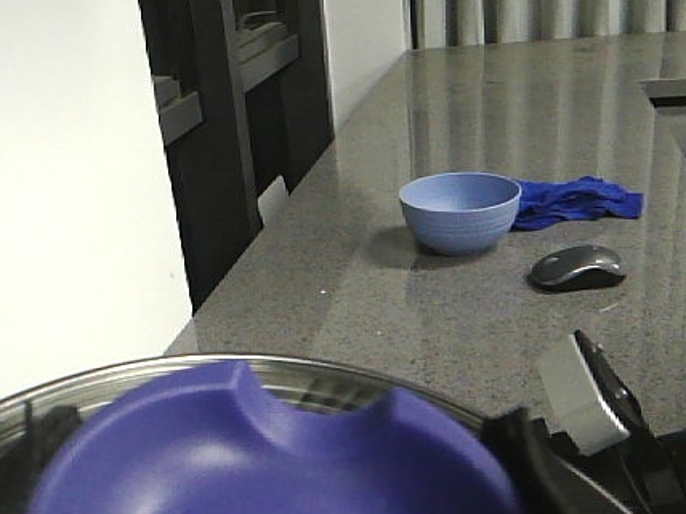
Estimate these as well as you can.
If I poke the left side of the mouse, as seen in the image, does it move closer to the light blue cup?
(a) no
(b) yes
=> a
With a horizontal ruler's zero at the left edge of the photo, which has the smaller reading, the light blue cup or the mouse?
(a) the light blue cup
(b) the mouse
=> a
